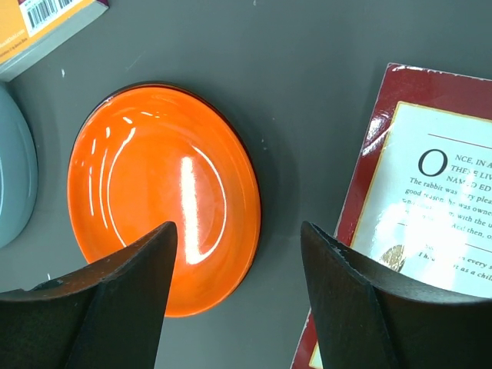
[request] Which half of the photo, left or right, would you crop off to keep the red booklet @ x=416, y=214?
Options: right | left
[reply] left
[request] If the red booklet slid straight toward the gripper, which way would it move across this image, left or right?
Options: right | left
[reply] left
